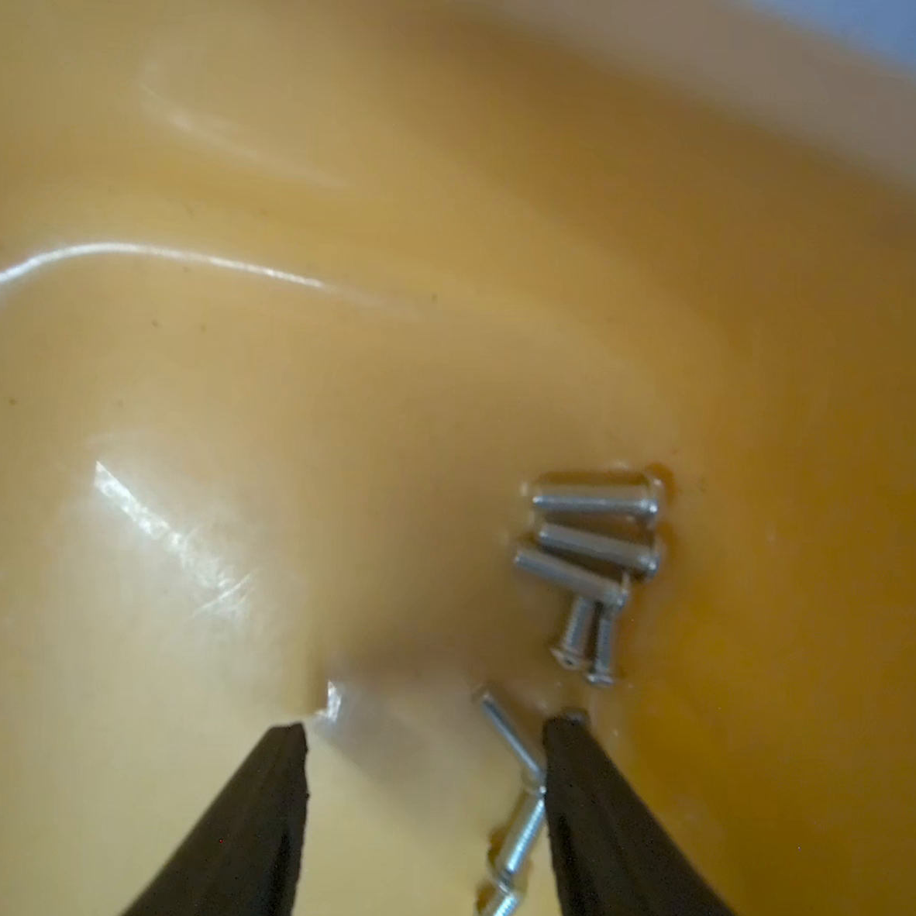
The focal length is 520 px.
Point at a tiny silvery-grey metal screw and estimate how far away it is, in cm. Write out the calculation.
Pixel: (639, 556)
Endpoints: (537, 541), (662, 561)
Apparent size = sqrt((662 - 537)^2 + (561 - 541)^2) = 127 px
Actual size: about 2.5 cm
Distance from the camera = focal length * actual size / apparent size = 520 * 2.5 / 127 = 10.2 cm
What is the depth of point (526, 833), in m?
0.116
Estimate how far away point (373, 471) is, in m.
0.100
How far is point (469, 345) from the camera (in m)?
0.096
